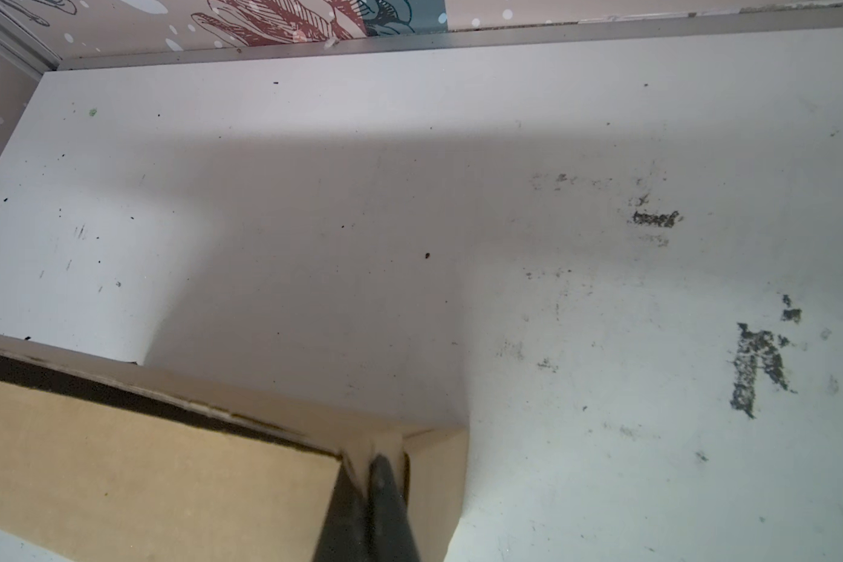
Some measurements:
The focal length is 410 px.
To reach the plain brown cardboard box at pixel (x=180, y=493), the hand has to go left.
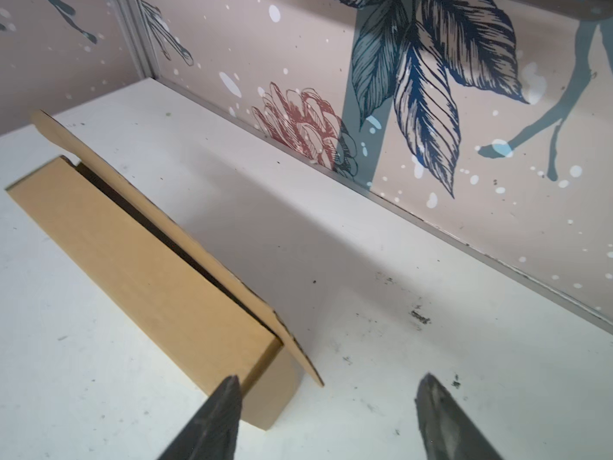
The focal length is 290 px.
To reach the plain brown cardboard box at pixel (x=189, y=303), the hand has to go left.
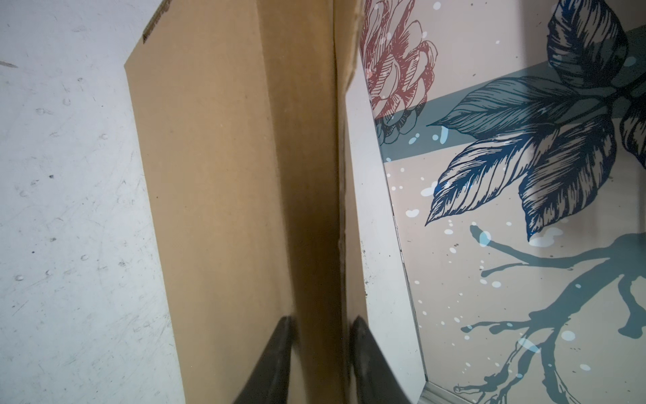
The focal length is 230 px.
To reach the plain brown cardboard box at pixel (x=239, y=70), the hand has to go left.
